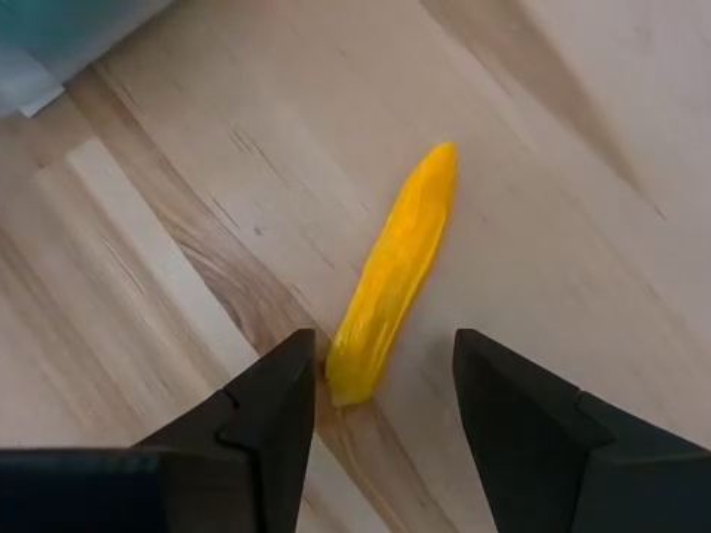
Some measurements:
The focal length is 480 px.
Farther one, the spot at pixel (498, 407) or the spot at pixel (85, 253)?

The spot at pixel (85, 253).

How far away does the spot at pixel (581, 470) sit from the point where this was shot?

Approx. 0.059 meters.

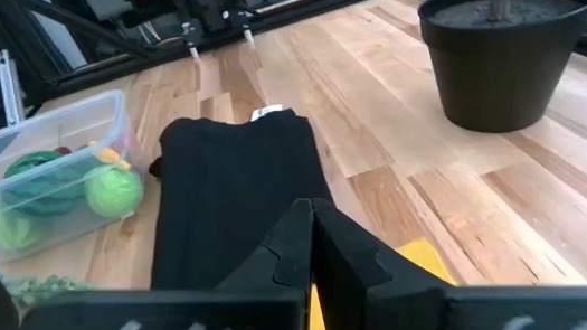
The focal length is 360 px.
Farther one, the spot at pixel (367, 133) or the spot at pixel (358, 200)?

The spot at pixel (367, 133).

How far away does the spot at pixel (245, 67) sit from the point where this was shot?

Approx. 0.567 meters.

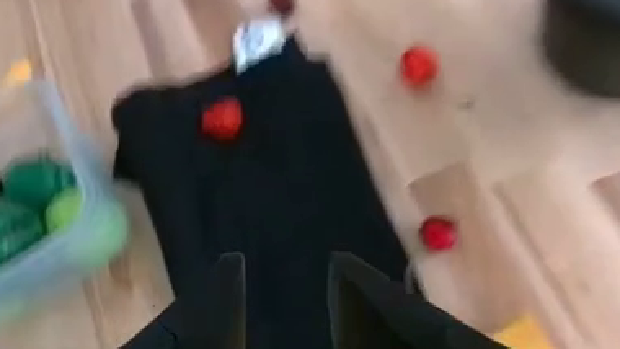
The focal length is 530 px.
Farther one, the spot at pixel (170, 17) or the spot at pixel (336, 98)?

The spot at pixel (170, 17).

How far away does the spot at pixel (532, 108) sit from the point where this was shot?

Approx. 0.351 meters.

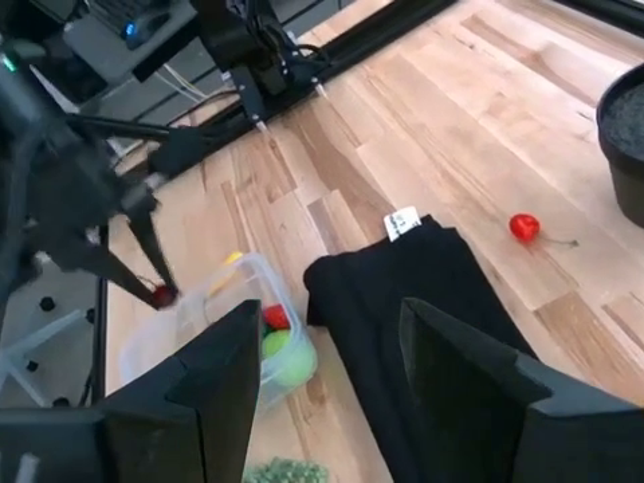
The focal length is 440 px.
Farther one, the spot at pixel (446, 44) or the spot at pixel (403, 228)?

The spot at pixel (446, 44).

How far away does the spot at pixel (10, 91) sit from the point where this was shot?

Approx. 0.235 meters.

